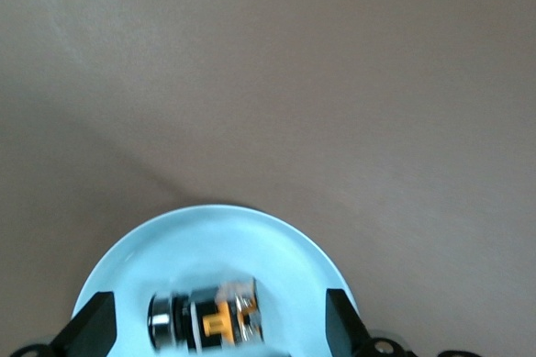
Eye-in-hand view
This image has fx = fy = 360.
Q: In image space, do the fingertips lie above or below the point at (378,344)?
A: The fingertips appear above the point at (378,344) in the shot.
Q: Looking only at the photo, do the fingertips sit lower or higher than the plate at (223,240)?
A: In the photo, the fingertips appear lower than the plate at (223,240).
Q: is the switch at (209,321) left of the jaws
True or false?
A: True.
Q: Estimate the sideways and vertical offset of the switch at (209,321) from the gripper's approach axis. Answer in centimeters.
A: The gripper should go 1.1 cm left and 3.4 cm down.
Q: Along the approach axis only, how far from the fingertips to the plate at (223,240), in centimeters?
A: 7.6 cm in the pointing direction.
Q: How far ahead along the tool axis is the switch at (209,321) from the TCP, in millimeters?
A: 39 mm from the fingertips.
